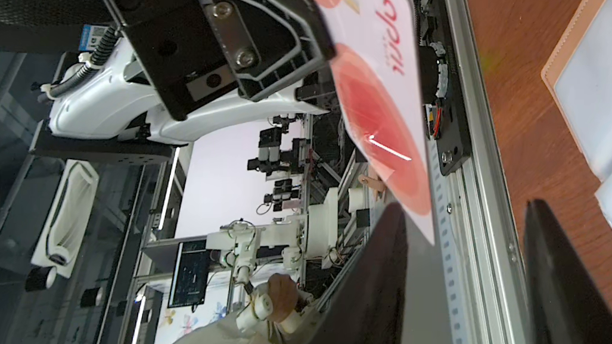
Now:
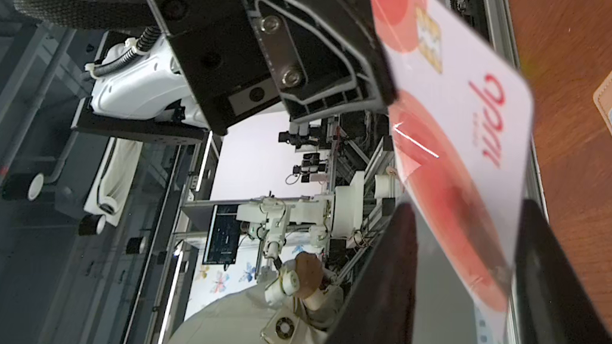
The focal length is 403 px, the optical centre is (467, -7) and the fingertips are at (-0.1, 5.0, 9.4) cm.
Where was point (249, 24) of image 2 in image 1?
[202, 12]
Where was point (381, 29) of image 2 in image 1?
out of view
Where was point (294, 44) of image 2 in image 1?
[245, 25]
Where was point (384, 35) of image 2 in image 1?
out of view
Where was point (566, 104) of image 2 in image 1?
[520, 86]
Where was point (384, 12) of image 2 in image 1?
out of view
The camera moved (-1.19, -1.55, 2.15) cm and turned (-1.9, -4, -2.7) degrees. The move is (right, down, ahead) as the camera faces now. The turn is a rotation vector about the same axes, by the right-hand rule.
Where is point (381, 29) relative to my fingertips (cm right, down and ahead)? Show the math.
Match in image 1: out of view, so can't triangulate
Depth by eye ≈ 10.5 cm
Right of the camera = (x - centre x) * depth / focal length = (381 - 467) * 10.5 / 403 = -2.2 cm
Down from the camera = (y - centre y) * depth / focal length = (29 - (-7)) * 10.5 / 403 = 0.9 cm
Offset = (right, down, depth) - fingertips = (-2.2, 0.9, 10.5) - (-0.1, 5.0, 9.4) = (-2.1, -4.1, 1.1) cm
Is that point where the fingertips would close? no
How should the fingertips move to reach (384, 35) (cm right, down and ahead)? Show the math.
Match in image 1: out of view, so can't triangulate
Depth by eye ≈ 10.5 cm
Right of the camera = (x - centre x) * depth / focal length = (384 - 467) * 10.5 / 403 = -2.2 cm
Down from the camera = (y - centre y) * depth / focal length = (35 - (-7)) * 10.5 / 403 = 1.1 cm
Offset = (right, down, depth) - fingertips = (-2.2, 1.1, 10.5) - (-0.1, 5.0, 9.4) = (-2.1, -3.9, 1.1) cm
Is that point where the fingertips would close? no
